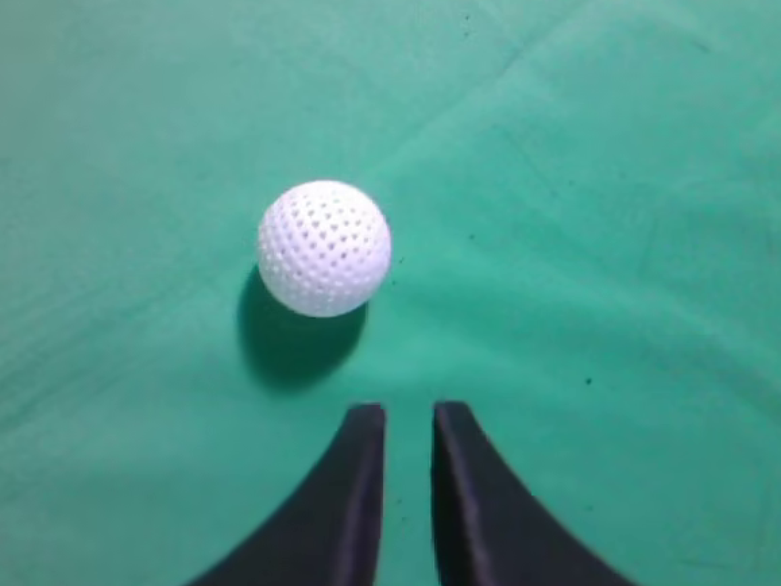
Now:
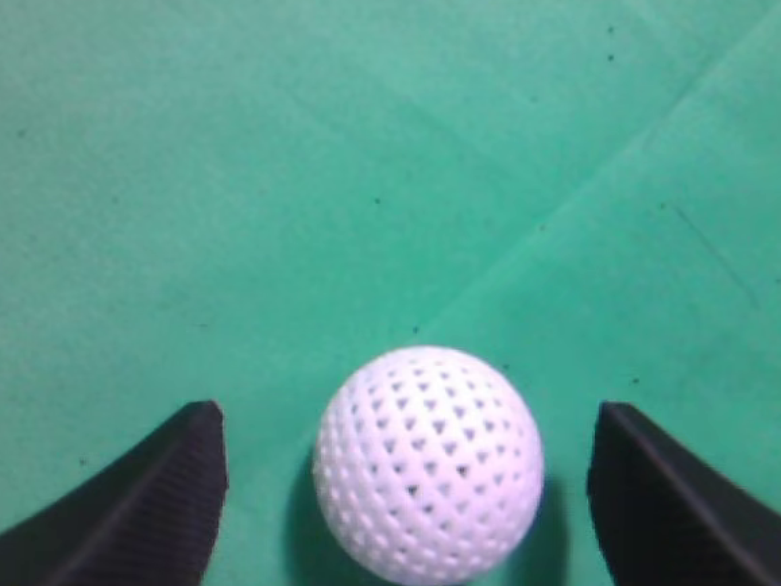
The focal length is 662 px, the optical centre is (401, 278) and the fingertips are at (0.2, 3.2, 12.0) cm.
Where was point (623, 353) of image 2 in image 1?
[465, 218]
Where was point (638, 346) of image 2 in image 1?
[475, 215]
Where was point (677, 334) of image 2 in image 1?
[502, 210]
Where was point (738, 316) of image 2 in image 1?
[543, 202]
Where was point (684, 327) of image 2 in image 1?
[507, 206]
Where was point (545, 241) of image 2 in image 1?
[418, 144]
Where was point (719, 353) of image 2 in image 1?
[530, 224]
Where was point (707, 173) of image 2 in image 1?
[526, 111]
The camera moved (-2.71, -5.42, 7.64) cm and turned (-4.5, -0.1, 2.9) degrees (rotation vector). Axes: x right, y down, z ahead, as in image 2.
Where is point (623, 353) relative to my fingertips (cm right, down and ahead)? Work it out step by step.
Same point in image 1: (465, 218)
Lens distortion: small
With the camera's turn undone = (465, 218) rotated by (4.5, 0.1, -2.9) degrees = (462, 162)
Parallax in y = 162 - 353 = -191 px
Pixels from centre = 162 - 278 = -116 px
Depth = (focal length × move down - pixels from centre × move ahead) / parallax = (662 × (-5.42) - (-116) × 7.64) / (-191) = (-3588.04 - (-886.24)) / (-191) = -2701.8 / (-191) = 14.1 cm
Right of the camera = (x - centre x) × depth / focal length = (623 - 401) × 14.1 / 662 = 4.7 cm
Down from the camera = (y - centre y) × depth / focal length = (353 - 278) × 14.1 / 662 = 1.6 cm
From the fingertips = (right, down, depth) - fingertips = (4.7, 1.6, 14.1) - (0.2, 3.2, 12.0) = (4.5, -1.6, 2.1) cm
Would the fingertips close on that exact spot? no
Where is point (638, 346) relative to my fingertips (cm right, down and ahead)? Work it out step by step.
Same point in image 1: (475, 215)
Lens distortion: small
With the camera's turn undone = (475, 215) rotated by (4.5, 0.1, -2.9) degrees = (472, 158)
Parallax in y = 158 - 346 = -188 px
Pixels from centre = 158 - 278 = -120 px
Depth = (focal length × move down - pixels from centre × move ahead) / parallax = (662 × (-5.42) - (-120) × 7.64) / (-188) = (-3588.04 - (-916.8)) / (-188) = -2671.24 / (-188) = 14.2 cm
Right of the camera = (x - centre x) × depth / focal length = (638 - 401) × 14.2 / 662 = 5.1 cm
Down from the camera = (y - centre y) × depth / focal length = (346 - 278) × 14.2 / 662 = 1.5 cm
From the fingertips = (right, down, depth) - fingertips = (5.1, 1.5, 14.2) - (0.2, 3.2, 12.0) = (4.9, -1.7, 2.2) cm
Would the fingertips close on that exact spot? no
